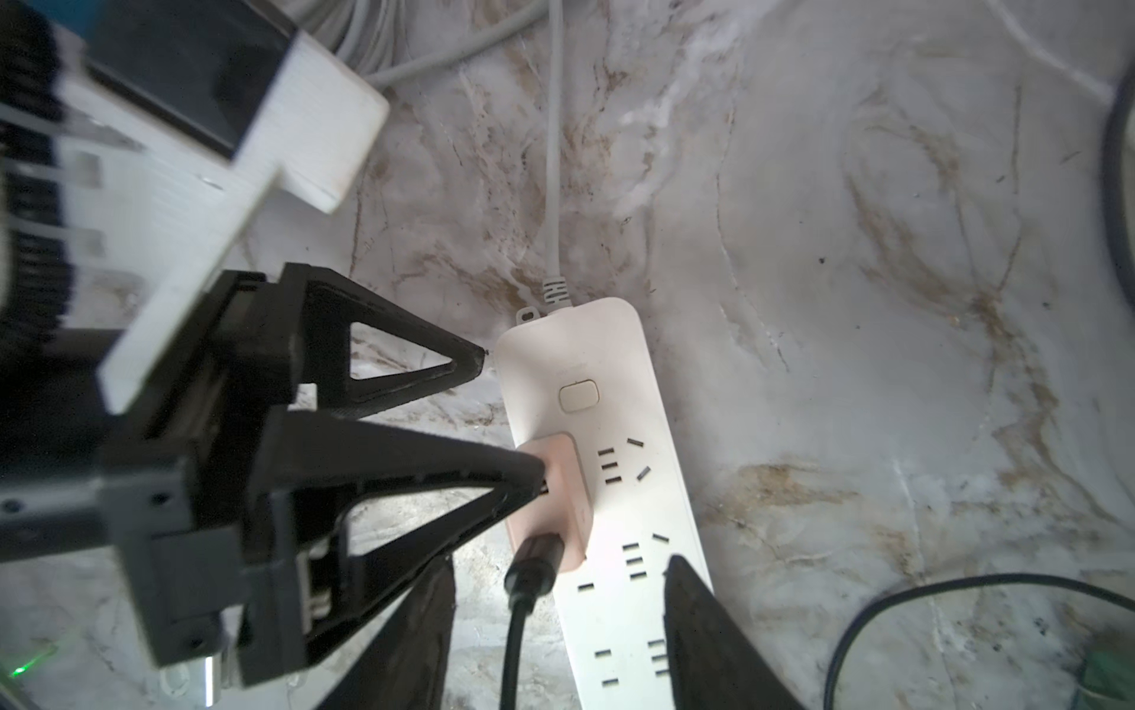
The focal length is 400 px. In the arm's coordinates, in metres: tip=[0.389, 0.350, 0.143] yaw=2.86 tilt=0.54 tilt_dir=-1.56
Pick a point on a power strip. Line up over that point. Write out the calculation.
Power strip: pixel (584, 344)
Where the gripper would land: (599, 467)
Offset right in the image ≈ -0.004 m
Offset up in the image ≈ 0.059 m
Image right, in the arm's axes = (cos(yaw), sin(yaw)) = (cos(2.86), sin(2.86)) = (-0.961, 0.278)
Image up, in the arm's axes = (-sin(yaw), cos(yaw)) = (-0.278, -0.961)
Move = offset right * image right + offset up * image up = -0.004 * (-0.961, 0.278) + 0.059 * (-0.278, -0.961) = (-0.013, -0.058) m
Goal = tip + move = (0.389, 0.350) + (-0.013, -0.058) = (0.376, 0.292) m
Distance to move = sqrt((-0.013)^2 + (-0.058)^2) = 0.059 m
Lined up before moving (within 0.02 m)? 0.059 >= 0.02, so no
